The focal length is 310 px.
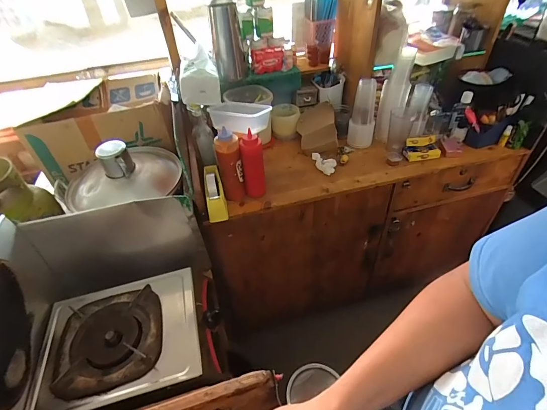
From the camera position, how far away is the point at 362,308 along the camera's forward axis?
1.368 metres

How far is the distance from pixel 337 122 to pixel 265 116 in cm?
39.3

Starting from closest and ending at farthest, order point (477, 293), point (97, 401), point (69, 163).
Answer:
point (477, 293), point (97, 401), point (69, 163)

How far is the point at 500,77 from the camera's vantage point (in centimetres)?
108.4

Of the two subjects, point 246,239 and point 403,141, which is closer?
point 246,239

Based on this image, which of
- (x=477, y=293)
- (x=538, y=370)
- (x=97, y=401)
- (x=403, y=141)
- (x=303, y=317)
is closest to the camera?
(x=538, y=370)

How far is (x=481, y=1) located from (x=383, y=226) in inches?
34.91

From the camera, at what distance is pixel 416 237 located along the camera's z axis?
4.251 feet

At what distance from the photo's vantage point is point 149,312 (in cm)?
72.4

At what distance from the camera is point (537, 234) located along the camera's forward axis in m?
0.291

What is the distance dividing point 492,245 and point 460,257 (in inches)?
49.63

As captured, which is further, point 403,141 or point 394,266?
point 394,266

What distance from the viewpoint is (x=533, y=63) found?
104.5cm

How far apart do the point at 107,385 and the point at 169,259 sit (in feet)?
1.129

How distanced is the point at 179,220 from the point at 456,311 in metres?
0.634

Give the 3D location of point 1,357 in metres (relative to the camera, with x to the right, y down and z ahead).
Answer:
(-0.511, 0.288, 0.588)

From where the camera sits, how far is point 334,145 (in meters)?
1.117

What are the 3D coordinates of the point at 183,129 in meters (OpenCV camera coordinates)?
(-0.292, -0.246, 1.019)

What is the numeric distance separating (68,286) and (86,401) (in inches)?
12.87

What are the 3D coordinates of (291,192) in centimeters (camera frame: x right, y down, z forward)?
(5.8, -4.0, 102.0)

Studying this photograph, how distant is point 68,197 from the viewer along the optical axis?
90.3cm

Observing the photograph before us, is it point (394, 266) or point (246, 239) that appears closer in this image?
point (246, 239)

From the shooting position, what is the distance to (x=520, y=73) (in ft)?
3.480
